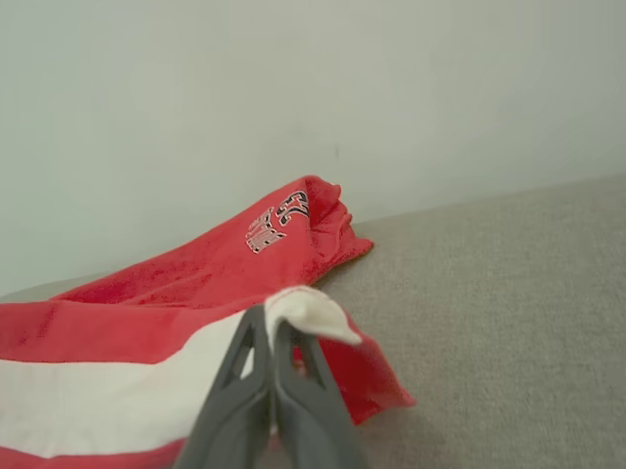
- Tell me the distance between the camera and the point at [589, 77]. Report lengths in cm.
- The camera is 44.0 cm from the point at [589, 77].
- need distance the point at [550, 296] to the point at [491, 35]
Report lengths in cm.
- I'd say 29.2 cm.
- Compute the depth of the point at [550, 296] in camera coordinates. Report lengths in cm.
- Approximately 23.9 cm.
